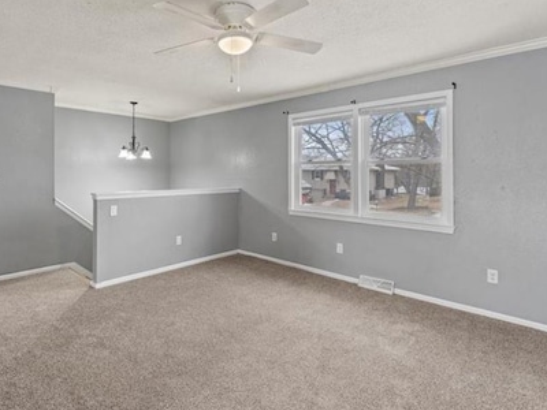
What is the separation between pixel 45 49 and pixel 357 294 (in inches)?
154

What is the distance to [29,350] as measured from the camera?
2579 mm

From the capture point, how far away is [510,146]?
330 cm

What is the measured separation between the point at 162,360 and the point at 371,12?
9.25 ft

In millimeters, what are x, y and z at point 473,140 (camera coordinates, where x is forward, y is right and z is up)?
(3489, 1854, 627)

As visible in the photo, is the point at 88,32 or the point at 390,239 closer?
the point at 88,32

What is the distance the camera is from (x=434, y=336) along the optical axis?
3093 mm

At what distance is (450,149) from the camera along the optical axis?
363cm

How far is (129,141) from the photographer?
6.49 metres

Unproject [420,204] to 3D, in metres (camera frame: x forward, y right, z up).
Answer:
(3.99, 1.54, 0.03)

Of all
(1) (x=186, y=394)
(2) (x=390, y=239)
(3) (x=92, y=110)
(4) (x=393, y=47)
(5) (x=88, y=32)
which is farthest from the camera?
(3) (x=92, y=110)

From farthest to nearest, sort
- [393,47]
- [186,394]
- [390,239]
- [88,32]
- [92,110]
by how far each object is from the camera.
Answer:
[92,110] → [390,239] → [393,47] → [88,32] → [186,394]

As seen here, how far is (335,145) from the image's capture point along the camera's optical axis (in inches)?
183

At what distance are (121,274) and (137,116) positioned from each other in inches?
137

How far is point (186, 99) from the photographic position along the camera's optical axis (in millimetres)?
5211

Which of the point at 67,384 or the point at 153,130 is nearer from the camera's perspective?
the point at 67,384

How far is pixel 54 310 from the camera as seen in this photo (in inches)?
131

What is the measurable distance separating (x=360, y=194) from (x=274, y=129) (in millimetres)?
1654

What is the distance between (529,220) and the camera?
10.7 ft

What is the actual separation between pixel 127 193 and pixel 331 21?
9.92ft

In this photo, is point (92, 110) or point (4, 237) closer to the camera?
point (4, 237)

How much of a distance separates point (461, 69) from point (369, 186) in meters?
1.52

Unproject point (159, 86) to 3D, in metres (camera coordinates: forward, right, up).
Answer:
(4.44, -1.49, 1.54)
